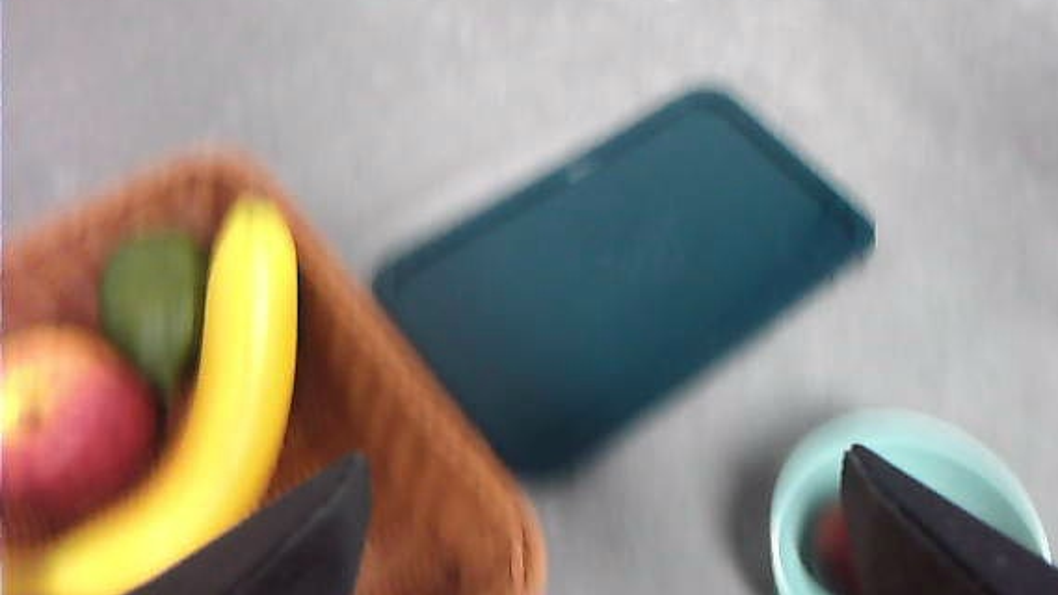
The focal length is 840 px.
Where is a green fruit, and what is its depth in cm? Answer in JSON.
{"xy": [155, 277], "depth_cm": 39.3}
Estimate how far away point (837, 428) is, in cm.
44.5
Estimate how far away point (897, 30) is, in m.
0.603
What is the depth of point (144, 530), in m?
0.344
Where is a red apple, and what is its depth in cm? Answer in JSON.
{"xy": [832, 543], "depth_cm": 39.3}
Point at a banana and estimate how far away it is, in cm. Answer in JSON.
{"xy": [212, 473], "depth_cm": 35.8}
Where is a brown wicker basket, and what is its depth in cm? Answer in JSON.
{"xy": [452, 571], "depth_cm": 38.3}
